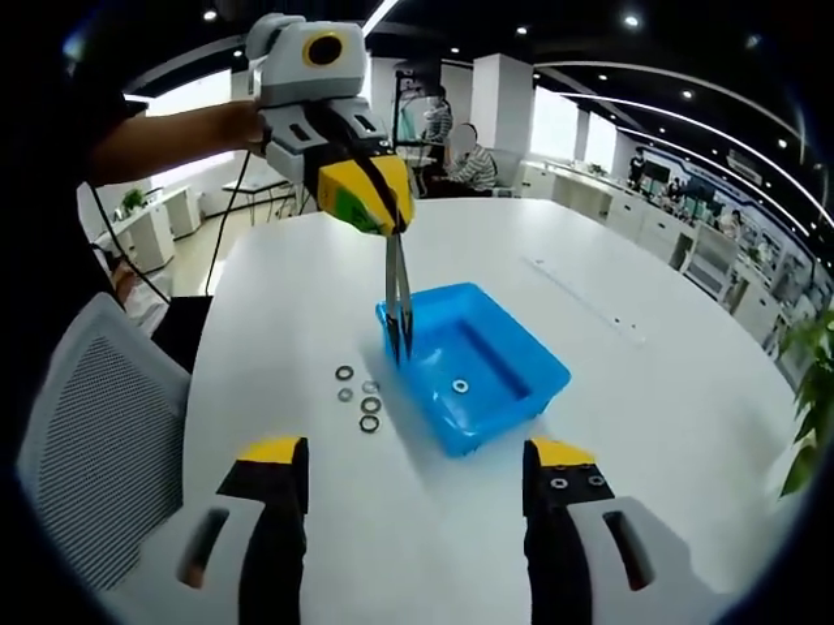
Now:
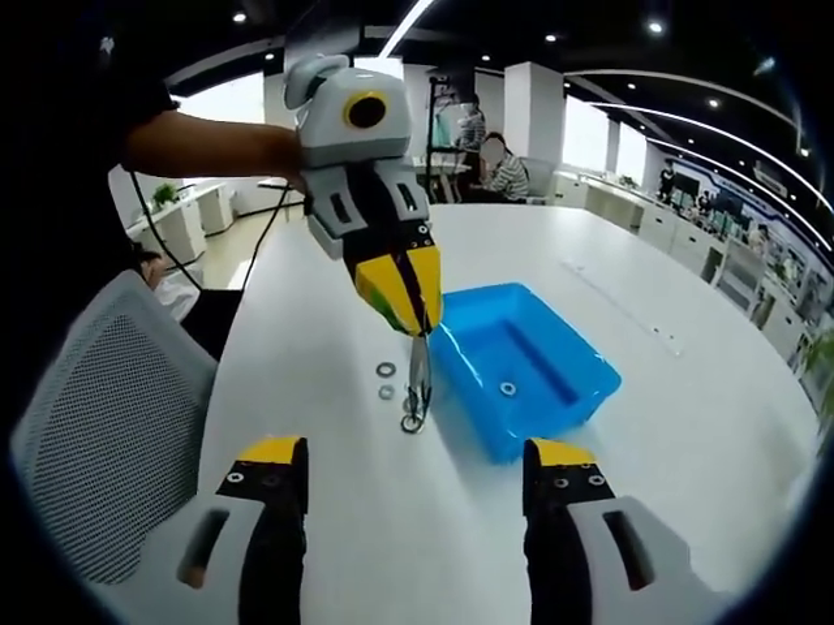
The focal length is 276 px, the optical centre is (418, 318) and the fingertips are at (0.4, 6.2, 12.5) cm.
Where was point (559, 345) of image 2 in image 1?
[511, 342]
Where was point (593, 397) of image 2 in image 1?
[545, 391]
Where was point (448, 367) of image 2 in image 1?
[404, 367]
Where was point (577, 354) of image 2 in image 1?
[528, 350]
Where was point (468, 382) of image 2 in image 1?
[422, 381]
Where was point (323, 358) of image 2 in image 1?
[286, 366]
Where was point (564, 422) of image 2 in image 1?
[518, 416]
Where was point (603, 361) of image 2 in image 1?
[552, 356]
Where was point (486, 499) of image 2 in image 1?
[445, 493]
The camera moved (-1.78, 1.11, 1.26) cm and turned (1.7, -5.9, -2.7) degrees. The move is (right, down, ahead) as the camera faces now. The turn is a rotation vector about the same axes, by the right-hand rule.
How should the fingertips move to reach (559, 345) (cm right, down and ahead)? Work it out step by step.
Match in image 1: (511, 342)
Lens distortion: too large to triangulate
Estimated depth ≈ 24.9 cm
Right of the camera ≈ 14.1 cm
Down from the camera ≈ 2.7 cm
Offset = (right, down, depth) − fingertips = (14.1, 2.7, 24.9) − (0.4, 6.2, 12.5) = (13.7, -3.5, 12.4) cm
Would the fingertips close on that exact spot? no
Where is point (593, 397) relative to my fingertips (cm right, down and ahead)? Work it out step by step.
Match in image 1: (545, 391)
Lens distortion: too large to triangulate
Estimated depth ≈ 16.8 cm
Right of the camera ≈ 12.9 cm
Down from the camera ≈ 5.8 cm
Offset = (right, down, depth) − fingertips = (12.9, 5.8, 16.8) − (0.4, 6.2, 12.5) = (12.5, -0.4, 4.3) cm
Would the fingertips close on that exact spot? no
